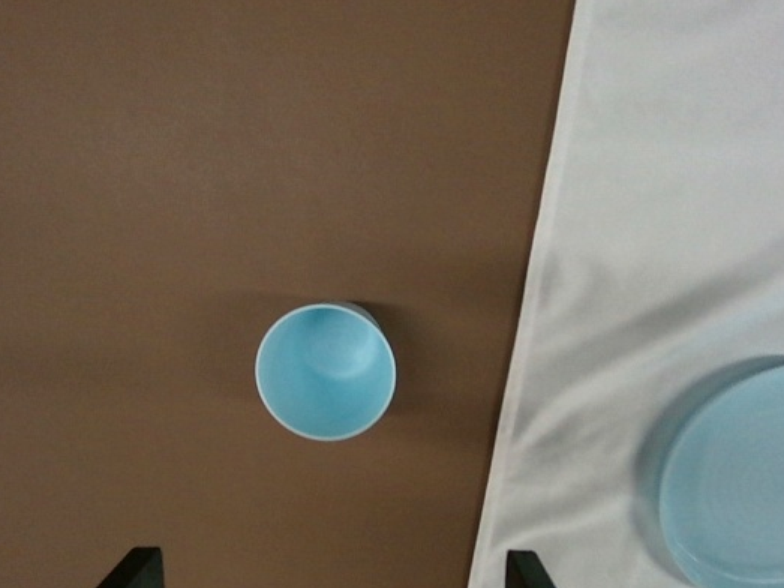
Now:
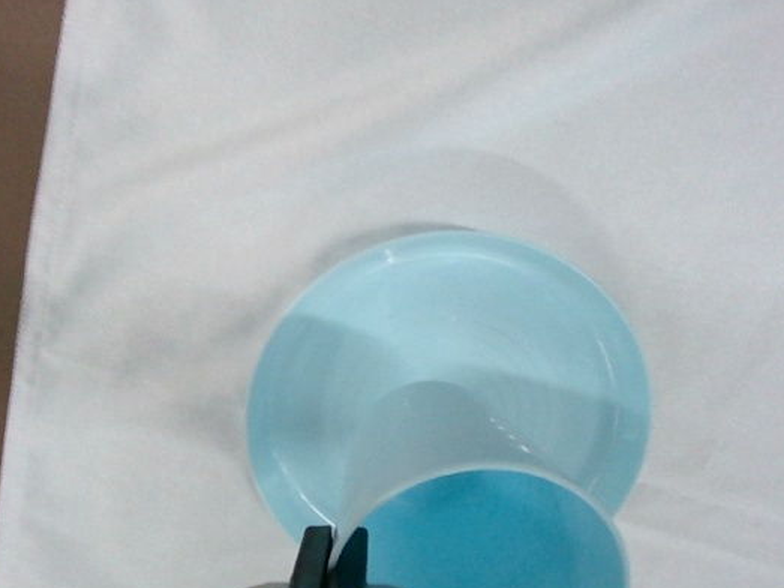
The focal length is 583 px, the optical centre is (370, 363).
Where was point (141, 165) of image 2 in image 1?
[571, 356]
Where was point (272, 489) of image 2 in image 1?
[665, 548]
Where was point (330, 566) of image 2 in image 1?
on the gripper
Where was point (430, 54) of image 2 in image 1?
[751, 259]
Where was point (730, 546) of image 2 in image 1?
out of view
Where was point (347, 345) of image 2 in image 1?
[712, 443]
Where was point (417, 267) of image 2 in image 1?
[755, 385]
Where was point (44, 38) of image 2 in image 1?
[511, 295]
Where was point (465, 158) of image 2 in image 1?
[778, 313]
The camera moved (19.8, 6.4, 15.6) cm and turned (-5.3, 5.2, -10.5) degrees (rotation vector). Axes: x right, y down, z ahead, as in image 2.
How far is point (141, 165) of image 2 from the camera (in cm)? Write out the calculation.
Match in image 1: (571, 356)
Lens distortion: small
Corrected for the turn = (571, 356) rotated by (5.3, -5.2, 10.5) degrees = (517, 334)
Parallax in x = 517 − 141 = 376 px
Pixels from centre = 517 − 370 = 147 px
Depth = (focal length × move right − pixels from centre × move ahead) ÷ parallax = (583 × 19.8 − 147 × 15.6) ÷ 376 = (11543.4 − 2293.2) ÷ 376 = 9250.2 ÷ 376 = 24.6 cm
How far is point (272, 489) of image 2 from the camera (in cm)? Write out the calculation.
Match in image 1: (665, 548)
Lens distortion: small
Corrected for the turn = (665, 548) rotated by (5.3, -5.2, 10.5) degrees = (564, 527)
Parallax in x = 564 − 272 = 292 px
Pixels from centre = 564 − 370 = 194 px
Depth = (focal length × move right − pixels from centre × move ahead) ÷ parallax = (583 × 19.8 − 194 × 15.6) ÷ 292 = (11543.4 − 3026.4) ÷ 292 = 8517 ÷ 292 = 29.2 cm
